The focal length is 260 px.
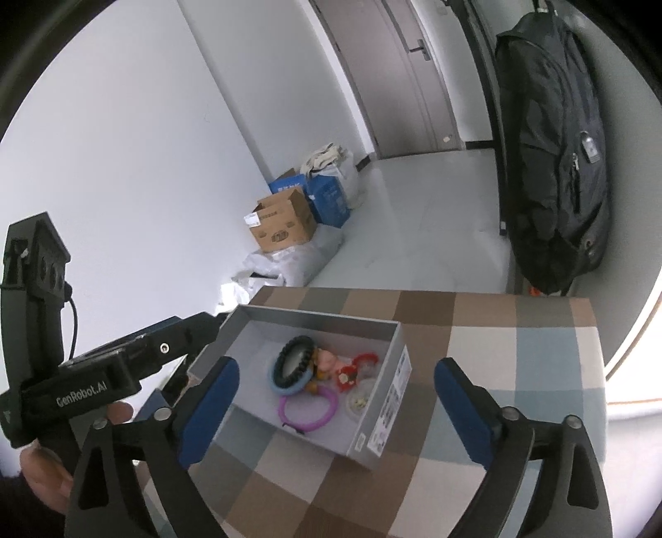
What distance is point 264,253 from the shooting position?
117.6 cm

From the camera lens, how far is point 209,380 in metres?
0.083

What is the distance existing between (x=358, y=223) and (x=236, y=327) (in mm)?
1209

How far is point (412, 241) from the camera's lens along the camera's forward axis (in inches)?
42.63

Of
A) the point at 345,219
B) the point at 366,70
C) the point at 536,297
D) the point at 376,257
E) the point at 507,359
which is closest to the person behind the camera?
the point at 507,359

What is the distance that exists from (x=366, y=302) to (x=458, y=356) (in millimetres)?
125

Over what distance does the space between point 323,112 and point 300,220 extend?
1.216 metres

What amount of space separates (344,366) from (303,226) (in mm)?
955

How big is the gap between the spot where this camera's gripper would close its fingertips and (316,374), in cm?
10.3

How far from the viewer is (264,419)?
5.76 inches

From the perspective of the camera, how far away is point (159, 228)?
2.662ft

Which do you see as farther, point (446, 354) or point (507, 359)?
point (446, 354)

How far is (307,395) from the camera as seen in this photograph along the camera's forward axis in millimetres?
217

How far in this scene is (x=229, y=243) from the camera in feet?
3.611

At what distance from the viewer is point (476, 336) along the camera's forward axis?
201 millimetres

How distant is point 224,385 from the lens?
0.287 ft

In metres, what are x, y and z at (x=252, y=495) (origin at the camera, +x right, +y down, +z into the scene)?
(-0.072, 0.176, 0.154)

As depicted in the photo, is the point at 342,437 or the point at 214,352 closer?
the point at 342,437

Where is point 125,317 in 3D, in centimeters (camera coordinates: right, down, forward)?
(-80.7, 11.1, 71.8)

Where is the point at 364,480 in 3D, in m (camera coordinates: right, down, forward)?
(0.019, 0.139, 0.146)

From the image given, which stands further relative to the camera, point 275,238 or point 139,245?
point 275,238

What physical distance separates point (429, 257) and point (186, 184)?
1060mm

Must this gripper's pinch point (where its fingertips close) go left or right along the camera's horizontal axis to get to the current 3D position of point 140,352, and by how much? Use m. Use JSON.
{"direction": "left", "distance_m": 0.087}

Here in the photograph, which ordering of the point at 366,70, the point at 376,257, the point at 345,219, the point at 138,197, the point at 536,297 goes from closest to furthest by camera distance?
the point at 536,297, the point at 138,197, the point at 376,257, the point at 345,219, the point at 366,70

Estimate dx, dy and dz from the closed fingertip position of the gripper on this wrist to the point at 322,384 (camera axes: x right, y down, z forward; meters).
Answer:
(-0.015, 0.049, 0.087)

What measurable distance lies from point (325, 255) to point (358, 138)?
1611mm

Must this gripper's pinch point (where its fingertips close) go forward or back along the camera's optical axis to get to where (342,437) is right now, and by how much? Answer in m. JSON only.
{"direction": "forward", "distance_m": 0.047}
